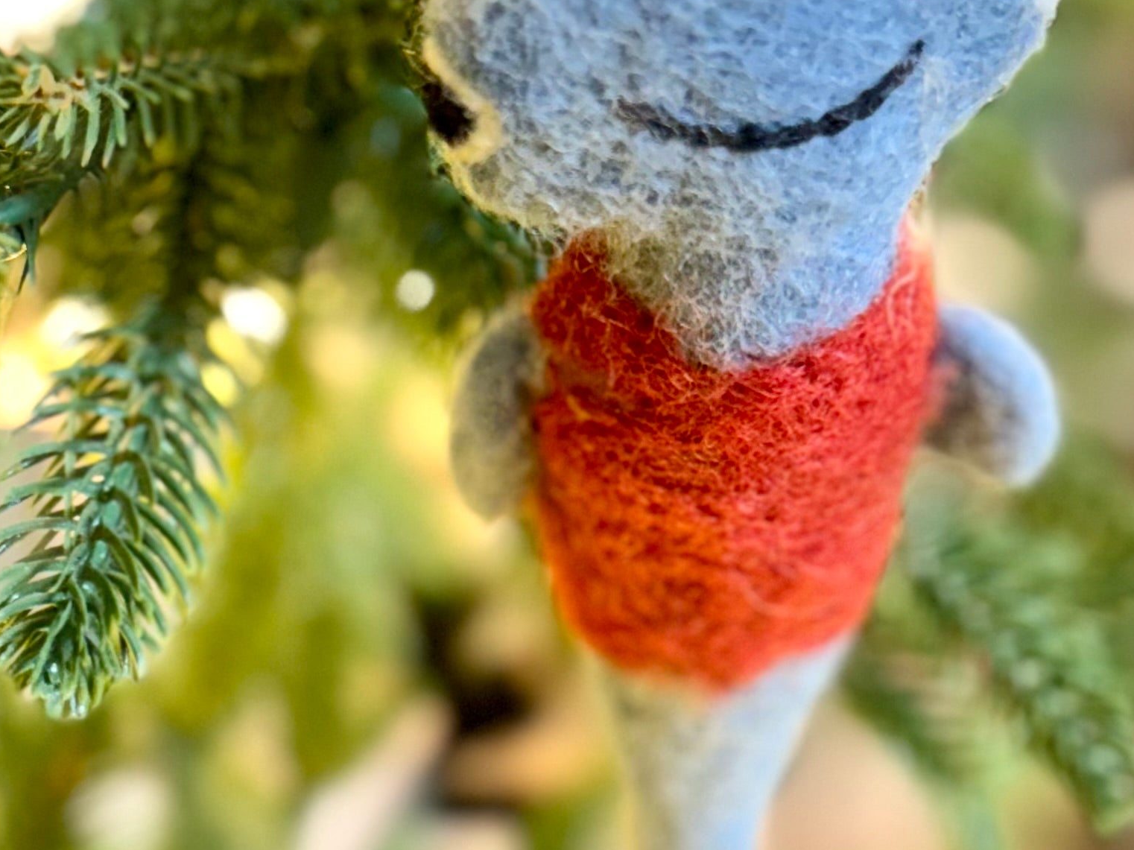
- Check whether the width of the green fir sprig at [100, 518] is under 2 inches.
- yes
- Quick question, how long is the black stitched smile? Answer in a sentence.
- Taking its longest dimension, the black stitched smile measures about 1 inch.
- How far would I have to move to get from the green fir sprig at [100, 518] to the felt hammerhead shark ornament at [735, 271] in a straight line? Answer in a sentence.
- Taking depth into account, the green fir sprig at [100, 518] and the felt hammerhead shark ornament at [735, 271] are 3 inches apart.
